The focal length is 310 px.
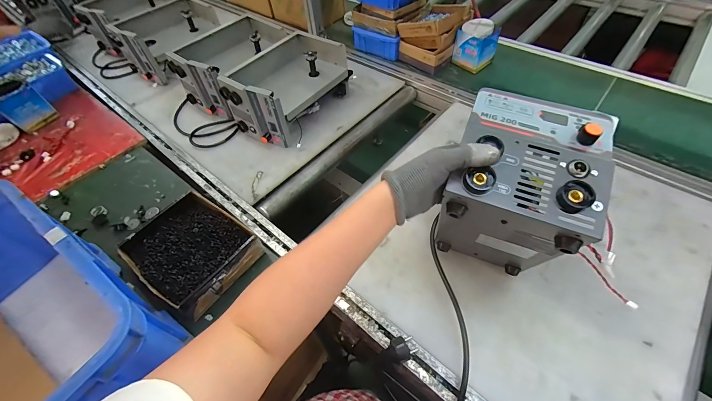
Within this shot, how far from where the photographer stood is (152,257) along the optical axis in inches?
21.87

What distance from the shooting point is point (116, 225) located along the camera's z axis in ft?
2.122

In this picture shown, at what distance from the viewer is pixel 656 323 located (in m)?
0.487

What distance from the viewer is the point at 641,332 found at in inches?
18.99

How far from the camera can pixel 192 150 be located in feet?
2.630

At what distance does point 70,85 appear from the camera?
97.8cm

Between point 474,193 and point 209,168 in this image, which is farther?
point 209,168

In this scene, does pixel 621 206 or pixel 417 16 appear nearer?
pixel 621 206

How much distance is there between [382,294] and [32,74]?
1.263 m

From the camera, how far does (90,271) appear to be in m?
0.374

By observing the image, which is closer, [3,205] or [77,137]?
[3,205]

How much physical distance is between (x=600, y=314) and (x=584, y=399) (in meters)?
0.141

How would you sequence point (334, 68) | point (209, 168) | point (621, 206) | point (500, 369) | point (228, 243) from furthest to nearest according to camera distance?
point (334, 68) → point (209, 168) → point (621, 206) → point (228, 243) → point (500, 369)

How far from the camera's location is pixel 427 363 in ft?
1.555

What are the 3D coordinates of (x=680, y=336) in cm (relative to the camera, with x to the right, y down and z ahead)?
(49.4, 20.6, 47.1)

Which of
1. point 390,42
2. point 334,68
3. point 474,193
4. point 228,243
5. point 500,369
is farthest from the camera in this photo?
point 390,42

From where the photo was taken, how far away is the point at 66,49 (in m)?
1.173

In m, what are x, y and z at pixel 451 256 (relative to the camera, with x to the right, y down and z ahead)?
(0.179, 0.105, 0.579)

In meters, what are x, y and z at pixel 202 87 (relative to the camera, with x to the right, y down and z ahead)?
(-0.403, -0.297, 0.813)

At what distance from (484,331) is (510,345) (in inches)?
1.64

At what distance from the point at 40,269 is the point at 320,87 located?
26.87 inches

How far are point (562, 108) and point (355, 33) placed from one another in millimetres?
793

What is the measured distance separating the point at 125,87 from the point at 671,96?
156.2 centimetres
